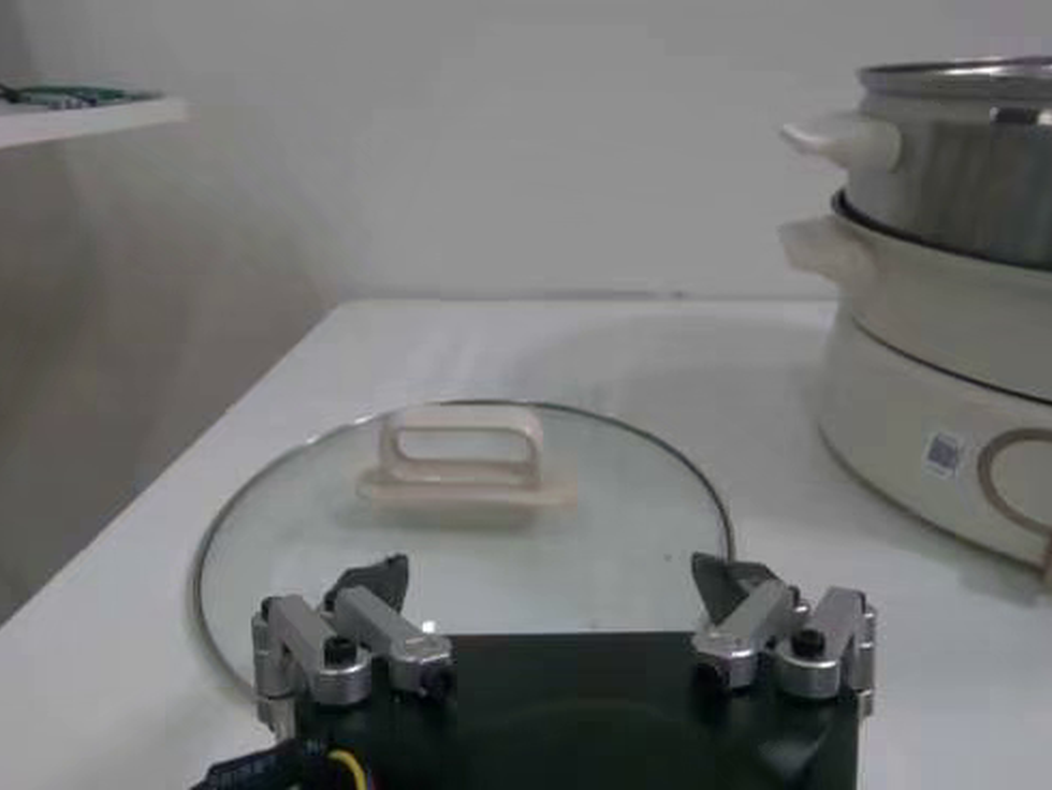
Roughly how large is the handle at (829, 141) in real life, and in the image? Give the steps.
Real size ≈ 5.3 cm
Opposite edges: (789, 141), (900, 141)
Size in the image = 900 - 789 = 111 px
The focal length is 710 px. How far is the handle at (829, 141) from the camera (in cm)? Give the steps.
Distance = focal length * real size / size in the image = 710 * 5.3 / 111 = 33.9 cm
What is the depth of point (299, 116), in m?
0.70
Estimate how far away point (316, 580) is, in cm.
35.6
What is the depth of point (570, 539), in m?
0.38
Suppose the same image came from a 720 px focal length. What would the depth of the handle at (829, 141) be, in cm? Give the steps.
Distance = focal length * real size / size in the image = 720 * 5.3 / 111 = 34.4 cm
